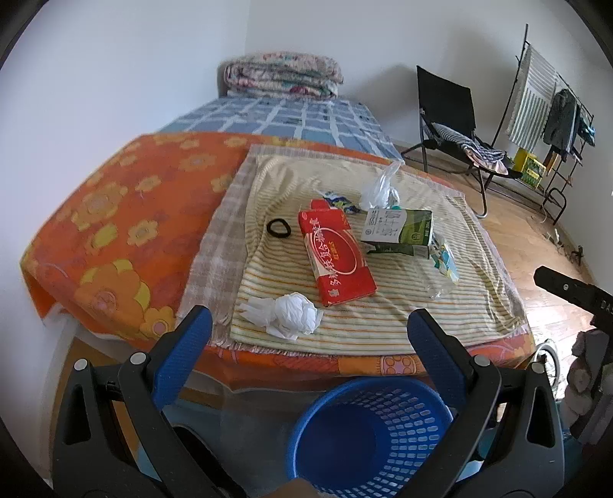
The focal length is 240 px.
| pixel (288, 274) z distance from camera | 32cm. |
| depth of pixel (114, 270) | 29cm. |
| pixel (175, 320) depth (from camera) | 26cm. |
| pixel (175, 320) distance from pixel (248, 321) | 10cm. |
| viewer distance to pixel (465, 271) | 39cm. |
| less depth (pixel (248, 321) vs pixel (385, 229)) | Pixel (248, 321). |
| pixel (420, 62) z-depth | 134cm. |
